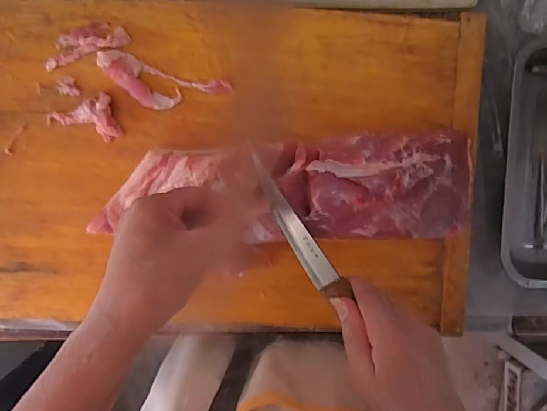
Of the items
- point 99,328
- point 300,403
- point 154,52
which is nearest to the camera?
point 99,328

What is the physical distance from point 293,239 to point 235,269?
0.08 m

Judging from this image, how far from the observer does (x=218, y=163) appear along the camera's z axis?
40.3cm

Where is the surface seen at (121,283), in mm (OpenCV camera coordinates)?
(-104, 53, 291)

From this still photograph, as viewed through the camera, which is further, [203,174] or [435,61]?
[435,61]

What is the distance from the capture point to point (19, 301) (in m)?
0.47

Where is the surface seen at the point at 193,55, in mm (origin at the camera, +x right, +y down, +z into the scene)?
(-86, -162, 441)

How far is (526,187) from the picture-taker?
49.4 centimetres

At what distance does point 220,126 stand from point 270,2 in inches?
5.74

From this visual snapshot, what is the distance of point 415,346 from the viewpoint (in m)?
0.32

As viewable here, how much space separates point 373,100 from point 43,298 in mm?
427

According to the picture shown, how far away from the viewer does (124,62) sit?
1.417ft

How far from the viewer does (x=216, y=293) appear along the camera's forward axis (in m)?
0.47

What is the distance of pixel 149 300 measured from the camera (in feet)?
0.96

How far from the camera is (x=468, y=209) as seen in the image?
447mm

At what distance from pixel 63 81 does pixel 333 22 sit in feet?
0.97

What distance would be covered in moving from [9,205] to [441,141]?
461 mm

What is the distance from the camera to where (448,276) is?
1.537ft

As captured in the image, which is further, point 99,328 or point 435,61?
point 435,61

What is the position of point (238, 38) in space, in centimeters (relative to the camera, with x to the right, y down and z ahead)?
(-3.7, -18.1, 43.9)

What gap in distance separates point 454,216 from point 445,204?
0.02 m

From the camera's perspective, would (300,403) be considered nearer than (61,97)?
Yes

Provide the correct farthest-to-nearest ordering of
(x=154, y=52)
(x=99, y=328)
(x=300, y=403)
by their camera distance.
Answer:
(x=154, y=52)
(x=300, y=403)
(x=99, y=328)
